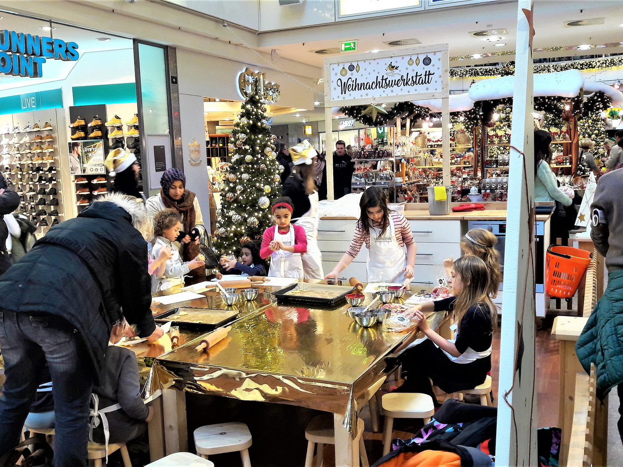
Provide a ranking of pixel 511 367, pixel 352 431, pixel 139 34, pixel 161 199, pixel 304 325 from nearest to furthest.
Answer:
pixel 511 367 < pixel 352 431 < pixel 304 325 < pixel 161 199 < pixel 139 34

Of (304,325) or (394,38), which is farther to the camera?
(394,38)

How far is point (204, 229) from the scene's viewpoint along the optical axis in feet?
17.0

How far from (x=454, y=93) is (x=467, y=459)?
1603cm

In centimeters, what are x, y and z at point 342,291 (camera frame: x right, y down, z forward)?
(19, 37, 361)

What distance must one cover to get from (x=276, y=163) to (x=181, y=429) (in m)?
5.54

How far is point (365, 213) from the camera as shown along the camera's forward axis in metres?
4.57

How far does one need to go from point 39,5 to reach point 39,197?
443cm

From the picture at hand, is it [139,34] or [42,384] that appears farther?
[139,34]

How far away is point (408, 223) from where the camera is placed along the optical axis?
4.70 meters

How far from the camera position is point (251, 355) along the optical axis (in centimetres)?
247

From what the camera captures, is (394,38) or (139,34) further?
(394,38)

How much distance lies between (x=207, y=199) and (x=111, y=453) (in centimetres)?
654

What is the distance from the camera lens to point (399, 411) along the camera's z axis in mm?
2755

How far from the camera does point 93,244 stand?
7.31 feet

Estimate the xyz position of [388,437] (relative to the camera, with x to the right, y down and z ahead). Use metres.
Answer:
(0.38, 1.02, 2.85)

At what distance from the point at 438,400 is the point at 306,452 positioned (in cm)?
113

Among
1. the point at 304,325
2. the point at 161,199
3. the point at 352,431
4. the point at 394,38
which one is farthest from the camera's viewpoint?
the point at 394,38

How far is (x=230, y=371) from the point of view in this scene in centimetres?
231

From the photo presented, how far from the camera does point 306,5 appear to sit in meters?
8.67

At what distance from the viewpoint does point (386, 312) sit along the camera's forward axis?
3000 mm

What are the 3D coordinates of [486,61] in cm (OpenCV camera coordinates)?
(368, -363, 1213)

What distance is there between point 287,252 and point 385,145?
5.30 meters
